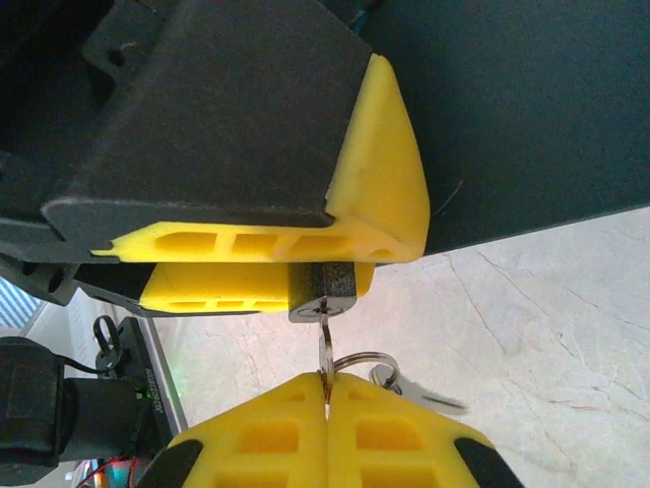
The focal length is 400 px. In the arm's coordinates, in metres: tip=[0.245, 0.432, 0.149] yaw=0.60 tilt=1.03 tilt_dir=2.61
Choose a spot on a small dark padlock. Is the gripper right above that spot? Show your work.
Small dark padlock: pixel (323, 291)
Going straight down, the gripper lands at: (487, 412)
Gap right in the picture ≈ 0.009 m (as if seen from straight overhead; perspective puts the point's pixel left of the landing spot)
Gap up in the picture ≈ 0.019 m
Picture right, in the arm's axes = (cos(yaw), sin(yaw)) = (cos(0.60), sin(0.60)) = (0.825, 0.565)
Picture up, in the arm's axes = (-sin(yaw), cos(yaw)) = (-0.565, 0.825)
Move = gap right · picture right + gap up · picture up = 0.009 · (0.825, 0.565) + 0.019 · (-0.565, 0.825) = (-0.003, 0.021) m
Goal = tip + move = (0.245, 0.432) + (-0.003, 0.021) = (0.242, 0.453) m
Length of the move = √((-0.003)² + 0.021²) = 0.021 m
Lined up (within 0.02 m)? 0.021 ≥ 0.02, so no
